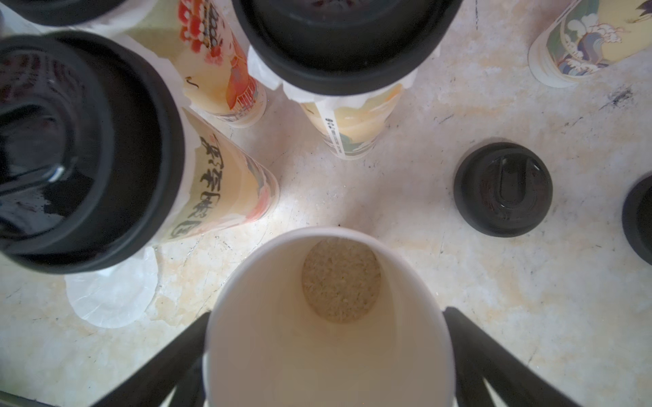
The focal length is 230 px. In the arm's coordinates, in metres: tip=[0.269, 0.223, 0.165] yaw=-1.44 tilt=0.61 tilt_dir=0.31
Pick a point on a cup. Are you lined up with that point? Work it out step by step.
Cup: at (121, 174)
Spot straight below the gripper: (346, 271)
Error right in the image ≈ -0.070 m
Error up in the image ≈ 0.056 m
Image right, in the arm's axes = (cos(yaw), sin(yaw)) = (cos(-1.44), sin(-1.44)) = (0.130, -0.991)
Image up, in the arm's axes = (-sin(yaw), cos(yaw)) = (0.991, 0.130)
Move = error right × image right + error up × image up = -0.070 × (0.130, -0.991) + 0.056 × (0.991, 0.130) = (0.046, 0.077) m
Target = tip + move = (0.269, 0.223) + (0.046, 0.077) = (0.315, 0.300) m
Distance to move = √(0.046² + 0.077²) = 0.090 m
Lined up (within 0.02 m)? 0.090 ≥ 0.02, so no
